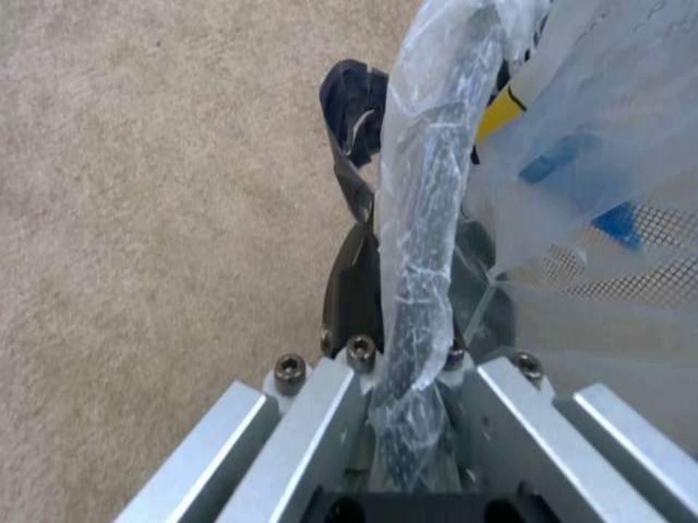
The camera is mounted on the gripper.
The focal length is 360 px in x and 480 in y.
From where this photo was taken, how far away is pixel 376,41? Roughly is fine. 490 mm
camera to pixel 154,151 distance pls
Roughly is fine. 423 mm
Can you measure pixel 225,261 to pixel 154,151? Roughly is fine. 141 mm
